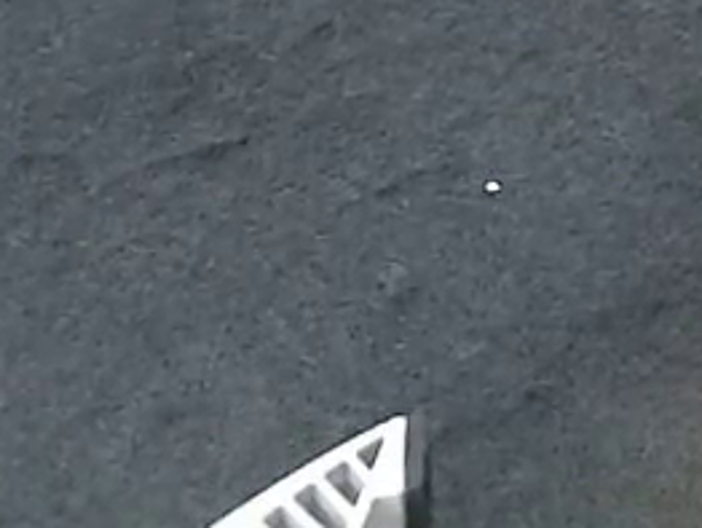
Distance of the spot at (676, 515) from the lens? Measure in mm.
roughly 172 mm
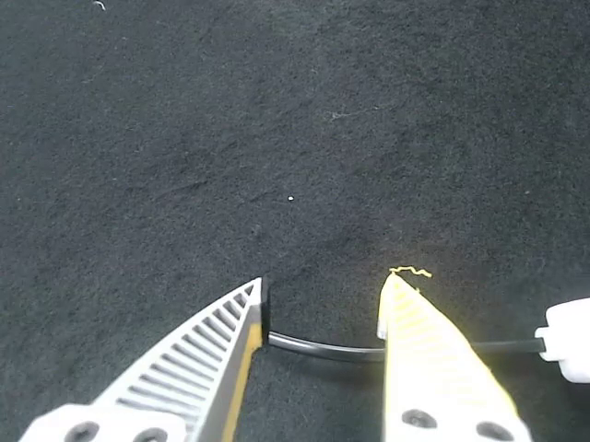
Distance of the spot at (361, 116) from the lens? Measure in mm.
roughly 207 mm
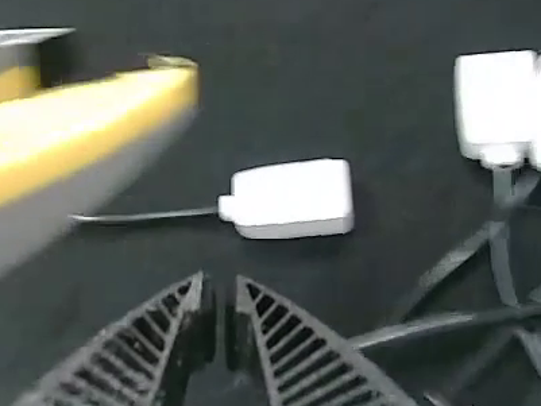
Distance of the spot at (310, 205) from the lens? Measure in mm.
roughly 263 mm
